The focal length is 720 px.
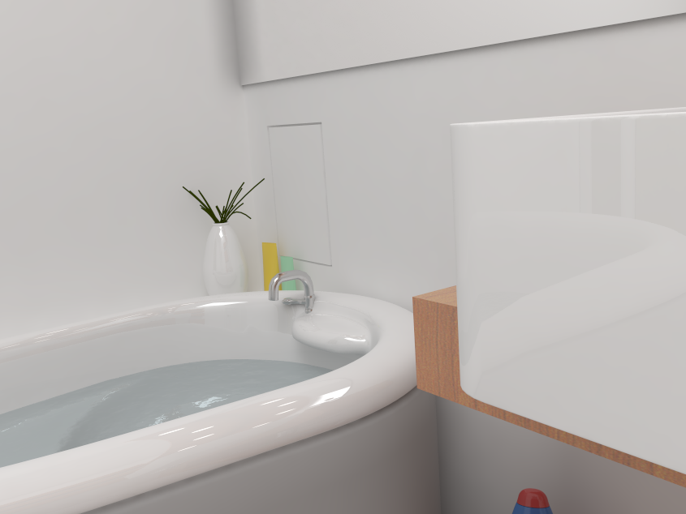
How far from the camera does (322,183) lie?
1.66 metres

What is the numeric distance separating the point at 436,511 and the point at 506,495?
0.55 ft

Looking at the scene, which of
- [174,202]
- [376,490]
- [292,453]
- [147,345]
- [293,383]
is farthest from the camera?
[174,202]

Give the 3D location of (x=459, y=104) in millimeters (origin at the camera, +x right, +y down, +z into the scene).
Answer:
(207, -271, 1276)

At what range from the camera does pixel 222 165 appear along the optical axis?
6.13 ft

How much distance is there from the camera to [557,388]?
50 centimetres

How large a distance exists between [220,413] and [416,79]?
29.0 inches

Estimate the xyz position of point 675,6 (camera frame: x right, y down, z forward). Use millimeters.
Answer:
(434, -327, 928)

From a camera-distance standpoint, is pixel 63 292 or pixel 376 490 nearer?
pixel 376 490

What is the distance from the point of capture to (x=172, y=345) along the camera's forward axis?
1.57 m

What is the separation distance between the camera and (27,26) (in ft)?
5.13

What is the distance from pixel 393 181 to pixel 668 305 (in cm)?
105

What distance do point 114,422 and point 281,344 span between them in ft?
1.35

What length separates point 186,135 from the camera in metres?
1.80

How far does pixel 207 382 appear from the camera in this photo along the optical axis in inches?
57.6

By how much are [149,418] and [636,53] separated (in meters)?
0.99

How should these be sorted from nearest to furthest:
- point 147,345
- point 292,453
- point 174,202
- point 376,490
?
point 292,453, point 376,490, point 147,345, point 174,202

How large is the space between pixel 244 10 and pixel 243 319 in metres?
0.78

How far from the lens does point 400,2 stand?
1.34 m

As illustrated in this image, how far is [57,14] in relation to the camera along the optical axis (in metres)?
1.60

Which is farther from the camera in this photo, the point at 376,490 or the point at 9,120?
the point at 9,120

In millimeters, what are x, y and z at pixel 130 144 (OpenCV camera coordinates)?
(-503, -266, 1722)
